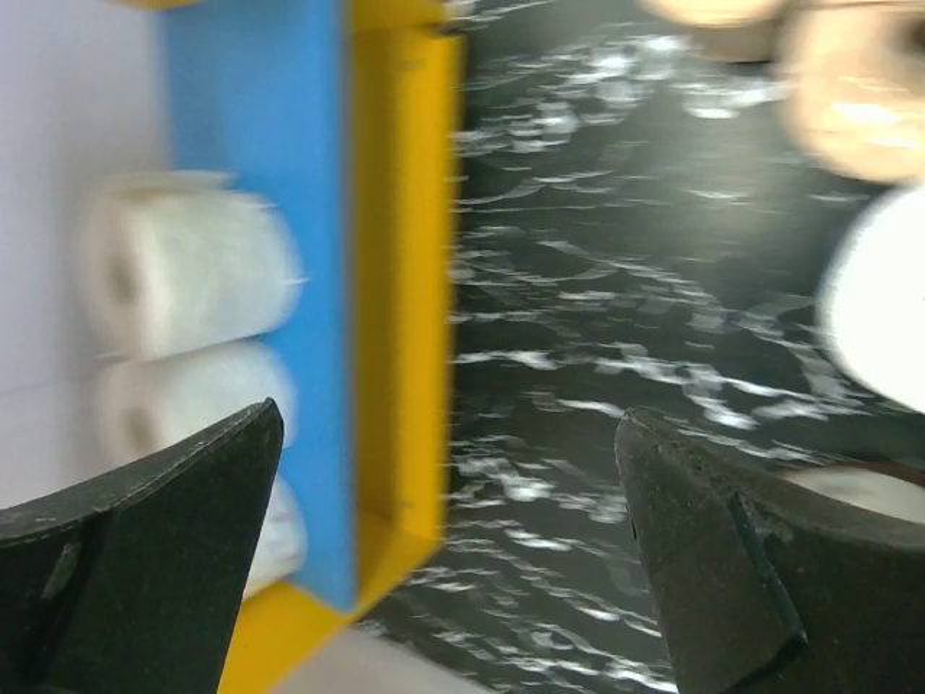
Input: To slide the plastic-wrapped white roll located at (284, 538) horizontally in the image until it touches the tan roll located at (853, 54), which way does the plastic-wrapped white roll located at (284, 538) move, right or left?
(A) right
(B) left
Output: A
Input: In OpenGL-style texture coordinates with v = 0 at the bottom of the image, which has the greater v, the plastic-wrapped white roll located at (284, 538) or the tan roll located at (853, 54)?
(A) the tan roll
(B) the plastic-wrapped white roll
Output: A
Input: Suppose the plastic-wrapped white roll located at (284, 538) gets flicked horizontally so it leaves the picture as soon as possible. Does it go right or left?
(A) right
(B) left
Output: B
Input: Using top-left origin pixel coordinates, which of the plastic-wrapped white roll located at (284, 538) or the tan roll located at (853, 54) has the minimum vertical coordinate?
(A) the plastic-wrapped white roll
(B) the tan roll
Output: B
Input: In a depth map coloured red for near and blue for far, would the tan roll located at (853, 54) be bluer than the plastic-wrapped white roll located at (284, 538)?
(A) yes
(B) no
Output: B
